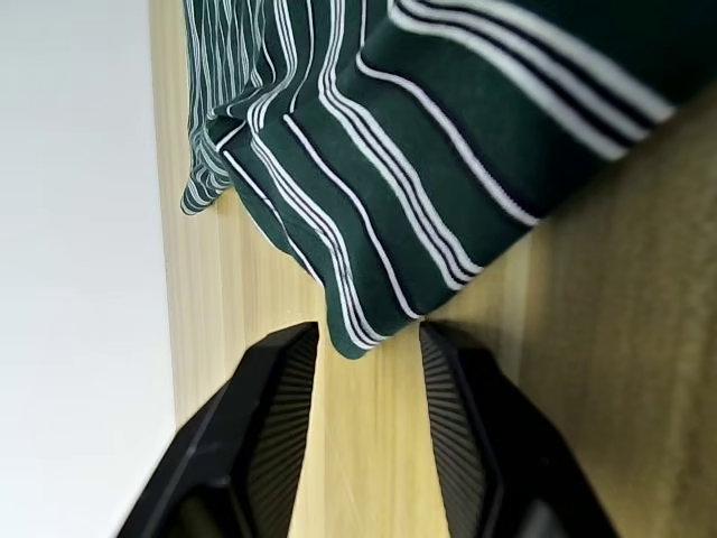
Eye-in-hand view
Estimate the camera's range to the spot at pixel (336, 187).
Around 4.2in.

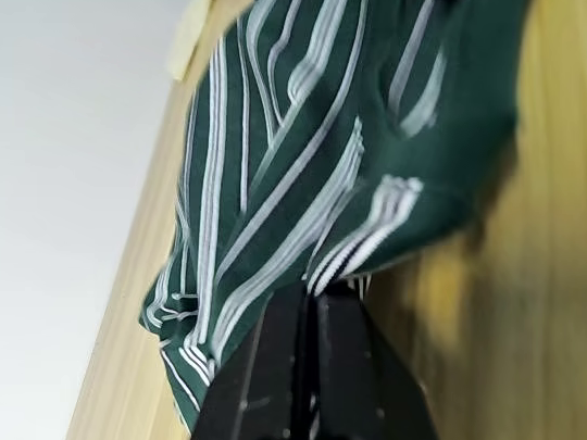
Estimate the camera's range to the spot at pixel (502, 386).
Around 3.4in.

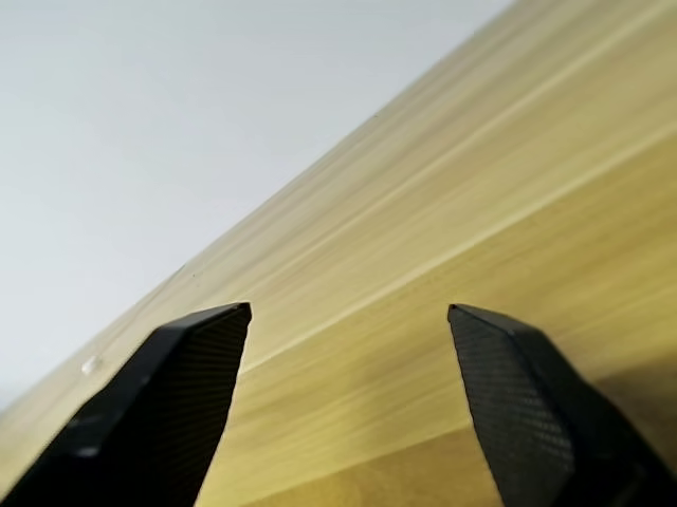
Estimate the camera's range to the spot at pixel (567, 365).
Around 2.4in.

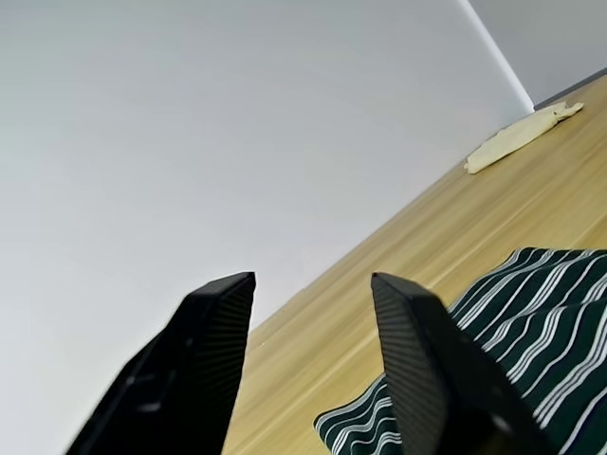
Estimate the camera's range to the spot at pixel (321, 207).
Around 27.0in.

